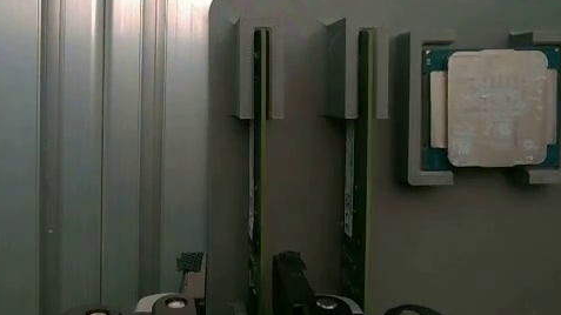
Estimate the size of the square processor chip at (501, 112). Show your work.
Physical size: about 4.3 cm
Edge pixels: (501, 49), (501, 166)
Size in pixels = 166 - 49 = 117 px
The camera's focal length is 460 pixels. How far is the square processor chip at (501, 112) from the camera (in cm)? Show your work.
Depth = focal length * physical size / size in pixels = 460 * 4.3 / 117 = 16.9 cm
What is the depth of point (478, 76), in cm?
16.9
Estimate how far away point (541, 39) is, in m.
0.173
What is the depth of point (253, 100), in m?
0.159
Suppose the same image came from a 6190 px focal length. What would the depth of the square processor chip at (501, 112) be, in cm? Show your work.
Depth = focal length * physical size / size in pixels = 6190 * 4.3 / 117 = 227.5 cm
